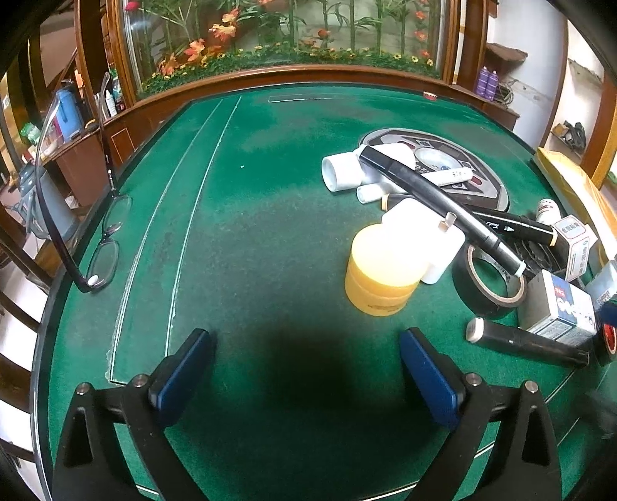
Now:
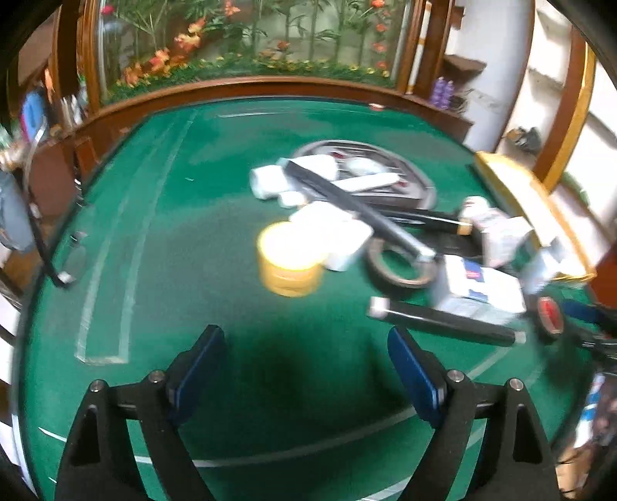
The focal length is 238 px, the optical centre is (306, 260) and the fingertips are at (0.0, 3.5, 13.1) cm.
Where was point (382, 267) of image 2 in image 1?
[479, 281]
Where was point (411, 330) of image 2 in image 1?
[502, 354]
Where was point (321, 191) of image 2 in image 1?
[405, 186]
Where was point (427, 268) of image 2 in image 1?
[521, 283]
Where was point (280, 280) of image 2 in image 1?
[372, 300]
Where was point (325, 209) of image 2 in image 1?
[417, 209]
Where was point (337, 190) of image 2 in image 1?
[427, 186]
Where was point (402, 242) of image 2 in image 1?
[498, 253]
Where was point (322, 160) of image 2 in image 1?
[400, 150]
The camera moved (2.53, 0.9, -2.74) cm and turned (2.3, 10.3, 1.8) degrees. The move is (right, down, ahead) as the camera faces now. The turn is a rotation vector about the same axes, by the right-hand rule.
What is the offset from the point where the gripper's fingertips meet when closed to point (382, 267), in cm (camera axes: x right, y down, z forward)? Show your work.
Same point in image 1: (479, 281)
Lens distortion: too large to triangulate
Depth ≈ 15.6 cm
Right of the camera = (x − centre x) × depth ÷ focal length = (382 − 306) × 15.6 ÷ 238 = 5.0 cm
Down from the camera = (y − centre y) × depth ÷ focal length = (267 − 260) × 15.6 ÷ 238 = 0.5 cm
Offset = (right, down, depth) − fingertips = (5.0, 0.5, 15.6) − (0.0, 3.5, 13.1) = (5.0, -3.0, 2.5) cm
Would the fingertips close on that exact spot? no
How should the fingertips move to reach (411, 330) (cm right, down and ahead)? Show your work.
Same point in image 1: (502, 354)
Lens distortion: too large to triangulate
Depth ≈ 14.0 cm
Right of the camera ≈ 6.9 cm
Down from the camera ≈ 4.6 cm
Offset = (right, down, depth) − fingertips = (6.9, 4.6, 14.0) − (0.0, 3.5, 13.1) = (6.9, 1.1, 0.9) cm
Would the fingertips close on that exact spot? no
